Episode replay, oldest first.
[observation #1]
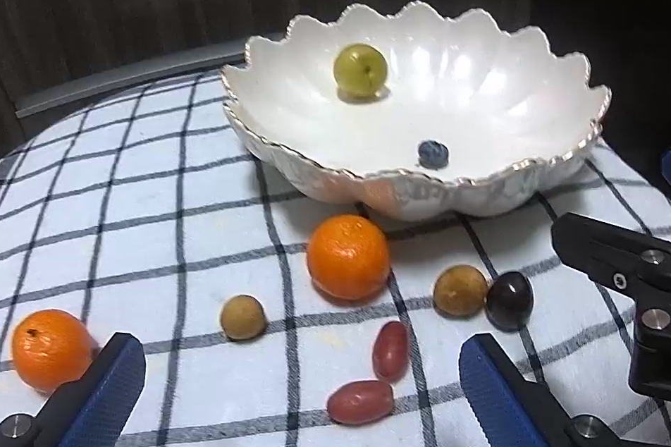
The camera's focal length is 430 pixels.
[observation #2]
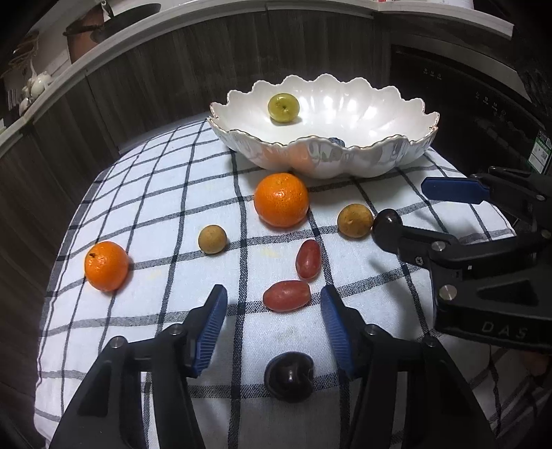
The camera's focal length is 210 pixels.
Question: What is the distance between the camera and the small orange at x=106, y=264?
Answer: roughly 5.3 inches

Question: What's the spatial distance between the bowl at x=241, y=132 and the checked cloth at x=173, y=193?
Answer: roughly 4.8 inches

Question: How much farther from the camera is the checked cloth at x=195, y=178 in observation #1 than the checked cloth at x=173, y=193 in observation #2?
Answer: 4.0 inches

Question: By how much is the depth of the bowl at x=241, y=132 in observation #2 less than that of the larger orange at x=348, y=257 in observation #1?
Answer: 2.5 inches

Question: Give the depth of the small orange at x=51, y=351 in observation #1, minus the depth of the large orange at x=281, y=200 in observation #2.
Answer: 1.1 inches

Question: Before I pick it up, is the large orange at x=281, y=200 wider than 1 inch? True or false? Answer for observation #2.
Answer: true

